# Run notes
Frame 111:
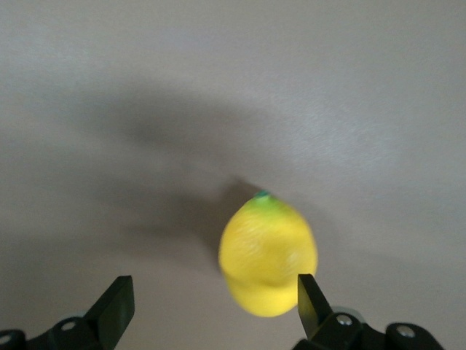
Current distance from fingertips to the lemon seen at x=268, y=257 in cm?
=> 3.3
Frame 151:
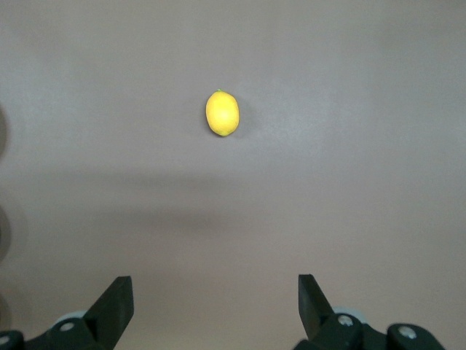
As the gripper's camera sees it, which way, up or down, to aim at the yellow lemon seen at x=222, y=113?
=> up
